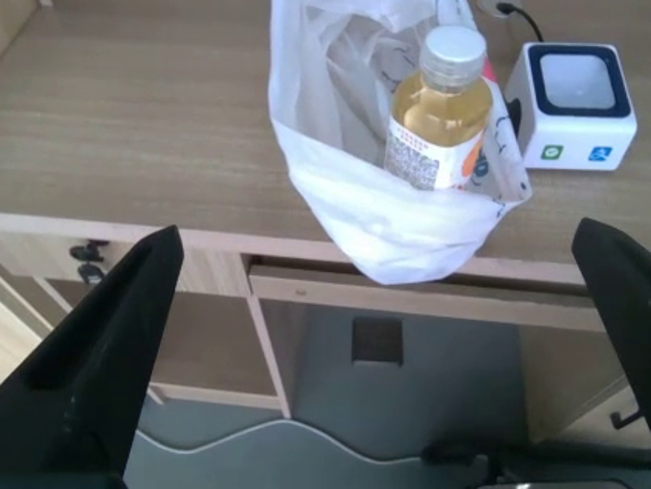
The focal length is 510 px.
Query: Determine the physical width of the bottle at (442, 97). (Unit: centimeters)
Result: Around 6.3 centimetres, I'd say.
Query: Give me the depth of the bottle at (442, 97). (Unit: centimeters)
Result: About 32.0 centimetres from the camera.
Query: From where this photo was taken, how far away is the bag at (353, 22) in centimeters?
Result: Approximately 56.2 centimetres.
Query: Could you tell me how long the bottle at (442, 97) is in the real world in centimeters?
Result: close to 10.9 centimetres
